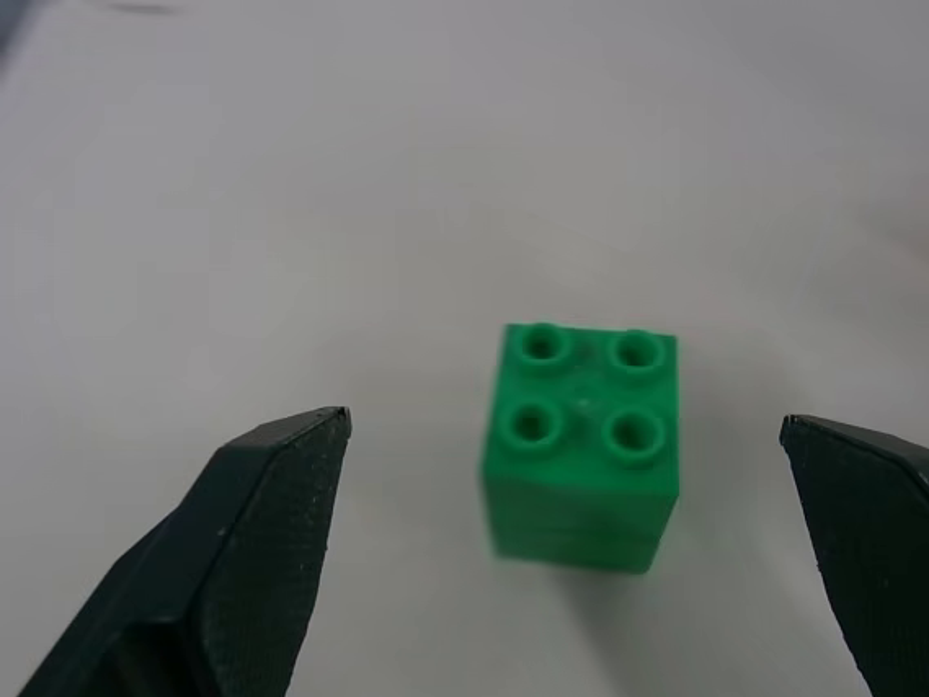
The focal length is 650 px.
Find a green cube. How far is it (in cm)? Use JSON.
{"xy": [582, 441], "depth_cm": 10.3}
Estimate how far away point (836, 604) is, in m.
0.084
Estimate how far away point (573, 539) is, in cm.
11.5
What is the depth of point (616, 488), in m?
0.099
